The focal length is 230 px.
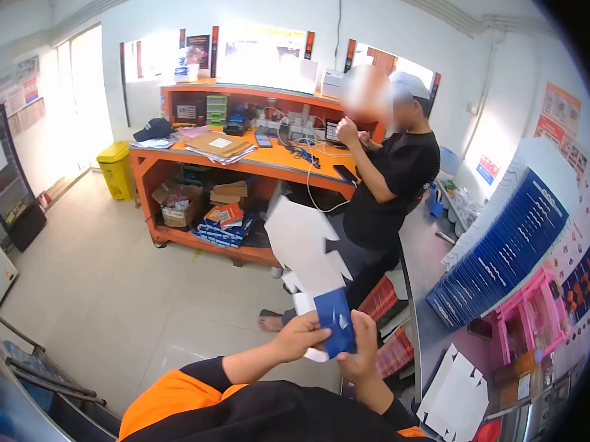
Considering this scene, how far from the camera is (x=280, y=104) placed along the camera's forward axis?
57.13 inches

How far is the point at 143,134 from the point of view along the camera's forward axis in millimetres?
1107

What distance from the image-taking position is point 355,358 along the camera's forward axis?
0.962 ft

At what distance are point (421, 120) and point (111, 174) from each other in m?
2.700

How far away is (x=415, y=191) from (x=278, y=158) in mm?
708

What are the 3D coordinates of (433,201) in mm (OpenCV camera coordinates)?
(827, -118, 1157)

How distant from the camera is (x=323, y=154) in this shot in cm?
126.4

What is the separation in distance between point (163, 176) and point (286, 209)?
5.082ft

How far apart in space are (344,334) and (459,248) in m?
0.599

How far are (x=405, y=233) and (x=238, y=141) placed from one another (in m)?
0.990

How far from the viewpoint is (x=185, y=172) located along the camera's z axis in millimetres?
1784

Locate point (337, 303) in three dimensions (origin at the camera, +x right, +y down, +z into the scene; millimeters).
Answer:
(69, 128, 338)

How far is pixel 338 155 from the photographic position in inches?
50.58

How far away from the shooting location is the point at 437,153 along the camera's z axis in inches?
31.10

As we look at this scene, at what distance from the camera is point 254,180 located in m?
1.736

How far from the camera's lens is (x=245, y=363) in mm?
294

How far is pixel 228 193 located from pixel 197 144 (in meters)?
0.699

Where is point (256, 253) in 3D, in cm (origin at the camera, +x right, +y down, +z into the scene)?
(-28.4, 24.4, 166.4)
